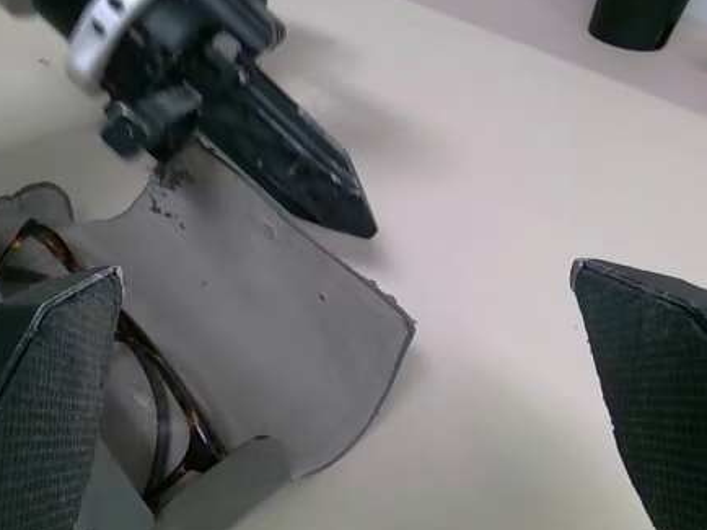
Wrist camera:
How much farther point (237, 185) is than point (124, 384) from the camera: 4.4 cm.
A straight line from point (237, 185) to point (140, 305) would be 5.9 cm long.
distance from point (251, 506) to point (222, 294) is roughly 8.3 cm
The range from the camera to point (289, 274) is 23.5 cm.
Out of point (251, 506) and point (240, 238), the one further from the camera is point (240, 238).
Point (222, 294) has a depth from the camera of 23.9 cm.
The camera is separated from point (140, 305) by 23.2 cm.
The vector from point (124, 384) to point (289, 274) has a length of 7.0 cm.
